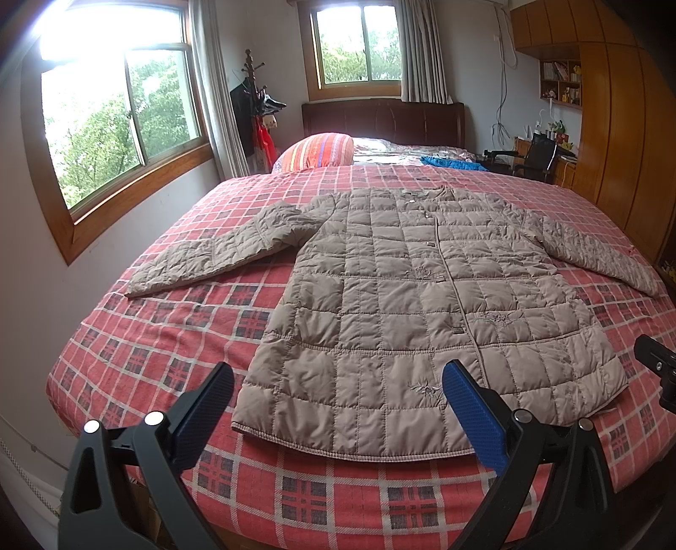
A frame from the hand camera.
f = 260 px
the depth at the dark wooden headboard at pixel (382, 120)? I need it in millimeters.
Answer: 2356 millimeters
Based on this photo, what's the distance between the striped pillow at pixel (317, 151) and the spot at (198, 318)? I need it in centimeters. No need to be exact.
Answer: 146 centimeters
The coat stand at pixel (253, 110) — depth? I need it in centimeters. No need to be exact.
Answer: 194 centimeters
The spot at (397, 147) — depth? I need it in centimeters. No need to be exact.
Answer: 234 centimeters
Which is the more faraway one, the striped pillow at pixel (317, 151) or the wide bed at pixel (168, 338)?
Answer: the striped pillow
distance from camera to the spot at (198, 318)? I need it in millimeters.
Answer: 401 millimeters
